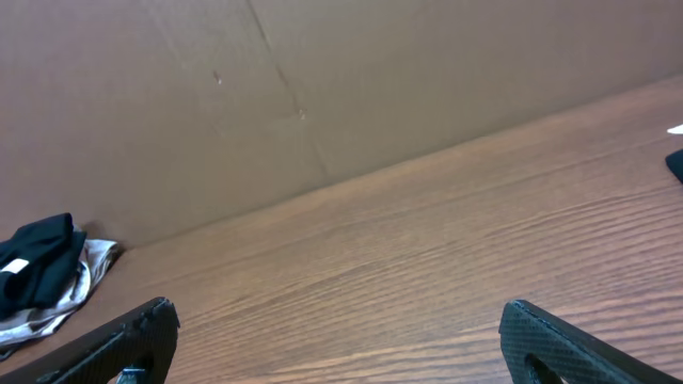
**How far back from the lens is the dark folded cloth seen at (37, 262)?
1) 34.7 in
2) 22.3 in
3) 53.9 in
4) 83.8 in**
2) 22.3 in

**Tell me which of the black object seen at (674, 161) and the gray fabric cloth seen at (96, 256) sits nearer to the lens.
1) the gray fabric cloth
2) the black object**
2) the black object

